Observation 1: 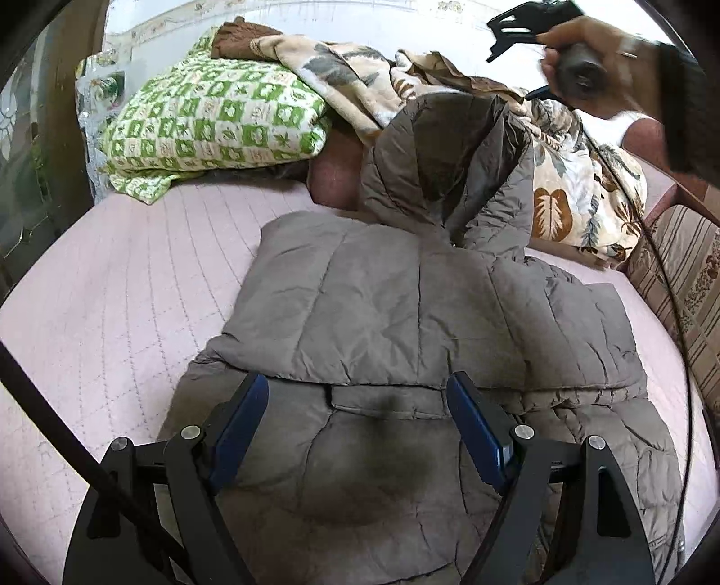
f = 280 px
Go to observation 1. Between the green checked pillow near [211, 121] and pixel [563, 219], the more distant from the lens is pixel [563, 219].
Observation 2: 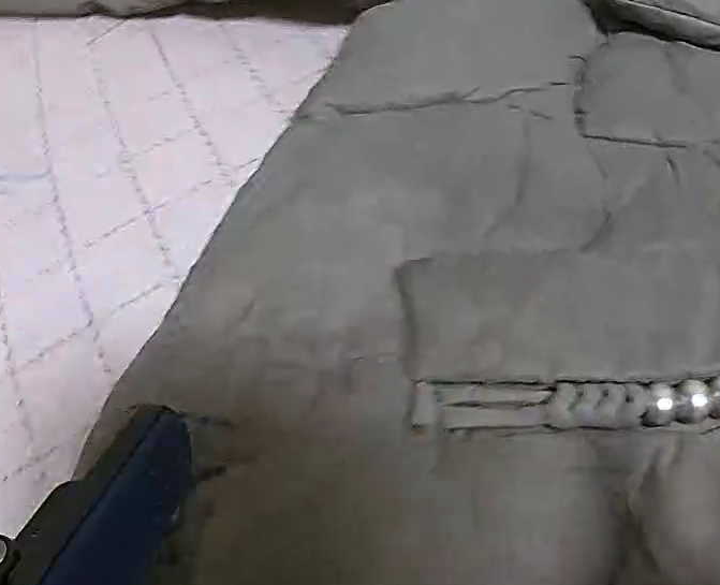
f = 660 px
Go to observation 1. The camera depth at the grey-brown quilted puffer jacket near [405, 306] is 18.3 cm.
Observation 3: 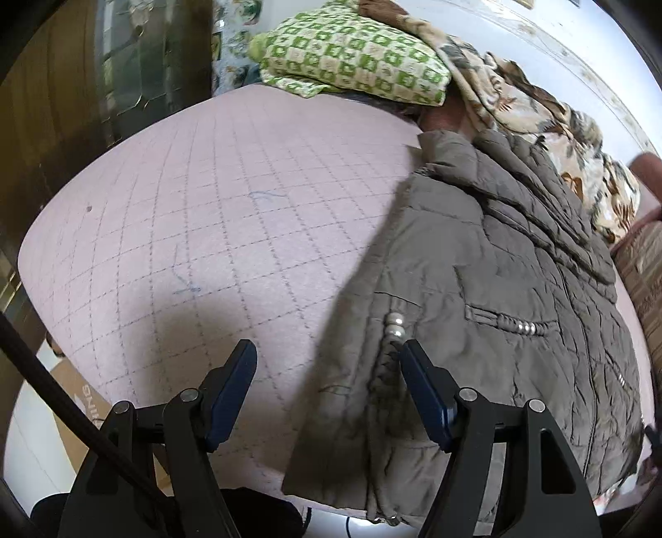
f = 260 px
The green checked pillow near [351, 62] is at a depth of 43.7 cm.
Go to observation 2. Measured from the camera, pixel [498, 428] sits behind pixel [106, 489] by 5.9 cm.
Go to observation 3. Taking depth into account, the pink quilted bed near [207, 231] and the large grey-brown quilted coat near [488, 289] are 24.1 cm apart.
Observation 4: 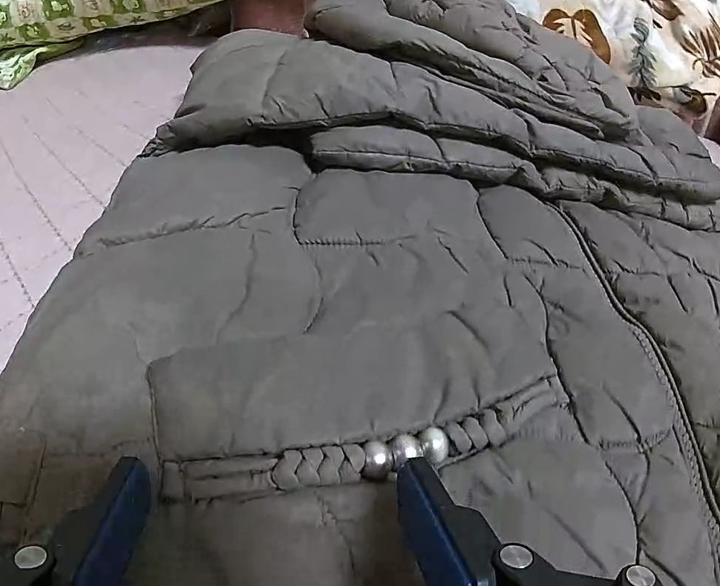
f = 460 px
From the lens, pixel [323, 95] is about 23.6 cm away.
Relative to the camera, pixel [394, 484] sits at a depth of 12.2 cm.
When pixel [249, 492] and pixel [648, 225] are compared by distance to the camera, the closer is pixel [249, 492].
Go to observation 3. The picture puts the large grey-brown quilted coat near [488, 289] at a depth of 17.9 cm.
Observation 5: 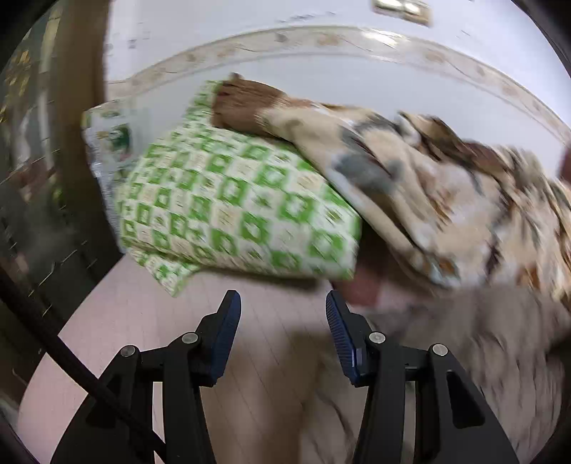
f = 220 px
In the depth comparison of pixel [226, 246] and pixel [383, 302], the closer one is pixel [226, 246].
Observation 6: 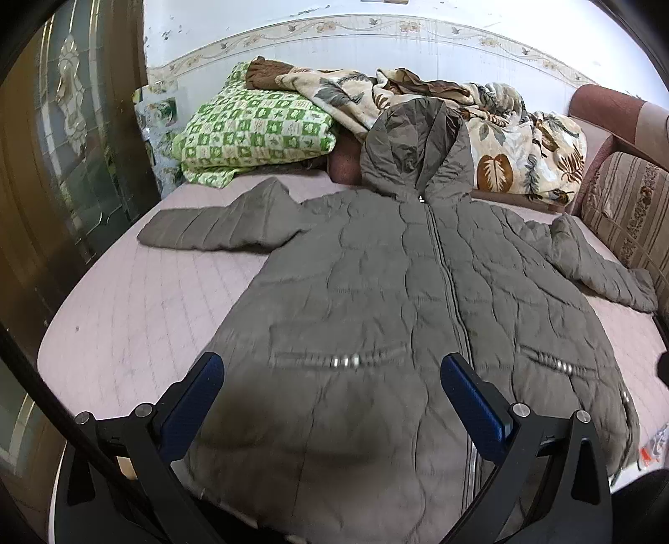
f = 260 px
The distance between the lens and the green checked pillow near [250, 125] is 56.3 cm.
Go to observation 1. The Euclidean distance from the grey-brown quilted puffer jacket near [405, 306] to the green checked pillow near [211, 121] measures 41.5 cm.
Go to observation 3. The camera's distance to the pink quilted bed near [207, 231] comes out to 19.9 cm.
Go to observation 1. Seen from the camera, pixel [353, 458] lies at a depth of 14.3 cm.
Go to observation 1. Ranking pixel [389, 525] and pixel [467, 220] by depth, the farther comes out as pixel [467, 220].
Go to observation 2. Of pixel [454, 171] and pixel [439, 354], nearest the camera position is pixel [439, 354].
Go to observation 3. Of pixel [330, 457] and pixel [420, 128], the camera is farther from pixel [420, 128].
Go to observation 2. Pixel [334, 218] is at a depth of 18.7 cm.
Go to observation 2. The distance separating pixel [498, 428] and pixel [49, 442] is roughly 13.4 cm.
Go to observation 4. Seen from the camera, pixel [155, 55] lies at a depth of 48.0 cm.
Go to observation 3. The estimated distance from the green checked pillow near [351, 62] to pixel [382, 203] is 44.7 cm.
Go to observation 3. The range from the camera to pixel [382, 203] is 27.4 cm.
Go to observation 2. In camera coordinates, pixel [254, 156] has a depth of 25.2 cm.
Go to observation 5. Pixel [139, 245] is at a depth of 38.4 cm.
